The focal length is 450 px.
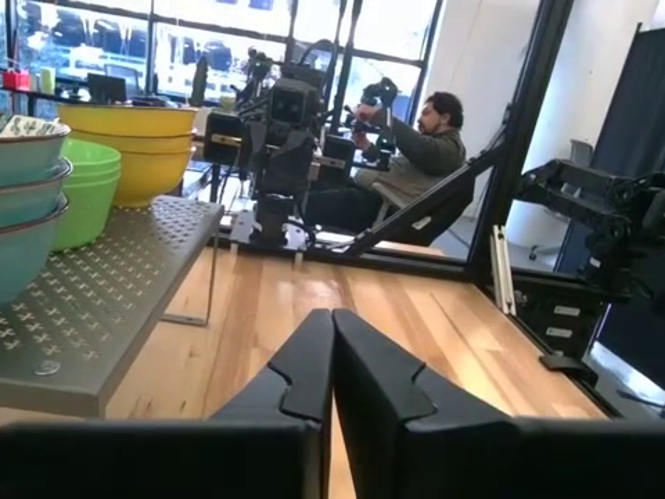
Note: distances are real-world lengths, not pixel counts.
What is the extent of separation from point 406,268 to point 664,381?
2.17 meters

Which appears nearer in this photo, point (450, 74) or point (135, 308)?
point (135, 308)

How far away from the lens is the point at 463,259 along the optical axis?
851mm

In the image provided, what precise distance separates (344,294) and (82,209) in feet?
1.41

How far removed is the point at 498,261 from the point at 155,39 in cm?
410.0

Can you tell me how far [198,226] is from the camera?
374mm

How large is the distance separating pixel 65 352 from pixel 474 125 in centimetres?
433.4

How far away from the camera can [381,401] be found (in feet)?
0.22

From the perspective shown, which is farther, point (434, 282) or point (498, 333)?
point (434, 282)

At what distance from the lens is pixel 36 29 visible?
3730mm

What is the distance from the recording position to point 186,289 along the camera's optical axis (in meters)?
0.56

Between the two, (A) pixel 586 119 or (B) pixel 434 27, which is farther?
(B) pixel 434 27

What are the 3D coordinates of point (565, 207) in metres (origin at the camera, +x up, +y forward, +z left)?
(0.071, 0.788, -0.389)

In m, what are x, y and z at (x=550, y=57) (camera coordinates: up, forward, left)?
(0.286, 0.698, -0.323)

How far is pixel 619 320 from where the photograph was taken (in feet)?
8.50

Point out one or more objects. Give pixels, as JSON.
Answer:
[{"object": "person", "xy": [421, 139]}]

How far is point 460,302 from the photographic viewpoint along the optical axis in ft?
2.30

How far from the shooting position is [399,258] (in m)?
0.81
